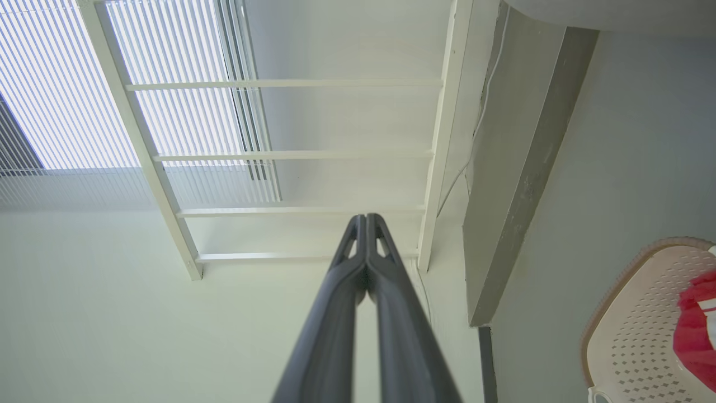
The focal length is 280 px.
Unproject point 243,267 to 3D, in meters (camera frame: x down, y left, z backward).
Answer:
(0.257, 0.430, -1.025)

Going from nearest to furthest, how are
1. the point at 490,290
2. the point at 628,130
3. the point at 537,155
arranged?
the point at 628,130 → the point at 537,155 → the point at 490,290

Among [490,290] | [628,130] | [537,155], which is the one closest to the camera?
[628,130]

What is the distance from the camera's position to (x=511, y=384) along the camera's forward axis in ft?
2.749

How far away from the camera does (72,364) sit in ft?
2.988

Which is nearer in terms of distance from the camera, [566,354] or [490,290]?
[566,354]

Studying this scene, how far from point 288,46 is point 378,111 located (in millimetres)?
329

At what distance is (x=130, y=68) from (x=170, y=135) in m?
0.199

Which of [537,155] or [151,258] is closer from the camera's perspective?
[537,155]

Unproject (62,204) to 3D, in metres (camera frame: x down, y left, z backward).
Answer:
(0.021, 1.257, -1.106)

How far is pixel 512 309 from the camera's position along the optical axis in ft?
2.760

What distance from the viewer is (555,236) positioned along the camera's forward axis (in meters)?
0.653

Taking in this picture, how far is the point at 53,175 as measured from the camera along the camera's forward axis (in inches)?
40.64

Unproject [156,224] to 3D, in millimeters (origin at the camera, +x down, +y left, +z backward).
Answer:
(101, 801, -1073)

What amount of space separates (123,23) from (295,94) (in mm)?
469

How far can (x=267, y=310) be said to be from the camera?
98.2 centimetres

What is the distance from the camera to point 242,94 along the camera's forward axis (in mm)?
771

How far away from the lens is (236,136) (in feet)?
2.765

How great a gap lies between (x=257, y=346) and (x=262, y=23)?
1.014 meters

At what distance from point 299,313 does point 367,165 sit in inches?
22.94

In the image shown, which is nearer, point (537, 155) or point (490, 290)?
point (537, 155)

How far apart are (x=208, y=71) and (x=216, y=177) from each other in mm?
381

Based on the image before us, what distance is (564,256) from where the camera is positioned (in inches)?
24.49
